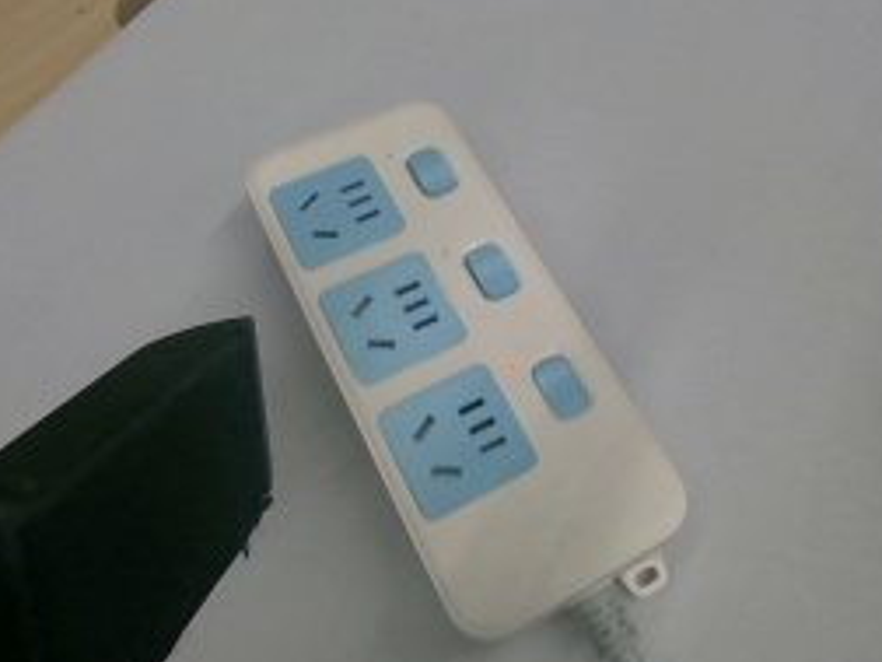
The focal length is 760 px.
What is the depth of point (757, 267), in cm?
27.4
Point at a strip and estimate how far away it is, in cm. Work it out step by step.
Position in the image: (460, 366)
Edge pixels: (352, 416), (573, 311)
Size in pixels = sqrt((573 - 352)**2 + (416 - 311)**2) = 245 px
True size ~ 7.0 cm
Distance from the camera = focal length * true size / size in pixels = 760 * 7.0 / 245 = 21.7 cm
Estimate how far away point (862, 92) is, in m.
0.316
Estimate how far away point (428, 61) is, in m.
0.306
